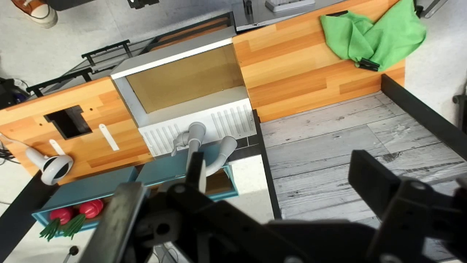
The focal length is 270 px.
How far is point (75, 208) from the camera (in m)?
0.791
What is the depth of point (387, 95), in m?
0.697
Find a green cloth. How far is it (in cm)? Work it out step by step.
Position in the image: (386, 38)
Edge pixels: (329, 47), (426, 28)
Apparent size = √((426 − 329)² + (47 − 28)²) = 99 px
Real size ≈ 22.5 cm
Distance from the camera = focal length × real size / apparent size = 270 × 22.5 / 99 = 61.4 cm
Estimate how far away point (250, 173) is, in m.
0.764
